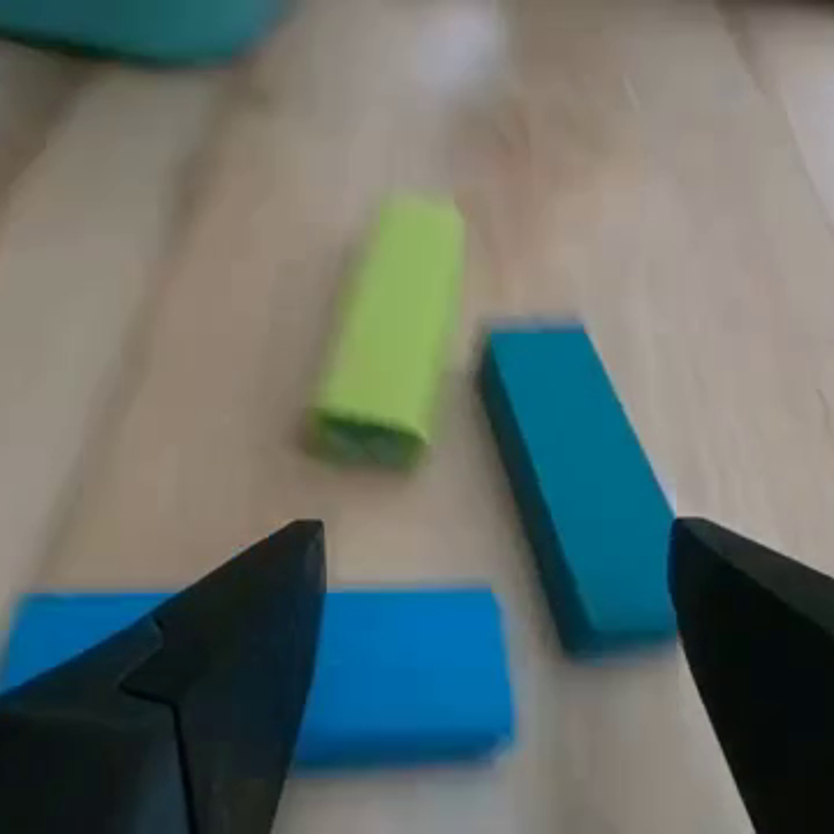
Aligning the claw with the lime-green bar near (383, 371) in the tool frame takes 1.8cm to the left and 1.1cm up.
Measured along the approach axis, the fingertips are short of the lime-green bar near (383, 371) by 5.3cm.
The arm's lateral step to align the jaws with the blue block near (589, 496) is 2.1cm to the right.
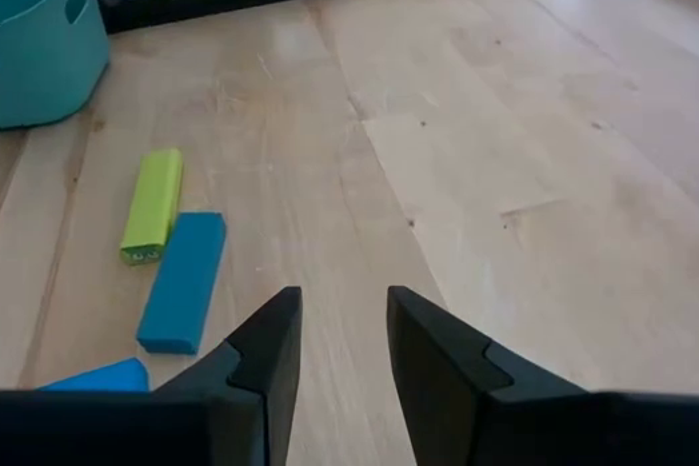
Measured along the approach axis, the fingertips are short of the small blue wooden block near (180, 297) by 7.7cm.
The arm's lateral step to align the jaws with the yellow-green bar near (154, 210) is 9.1cm to the left.
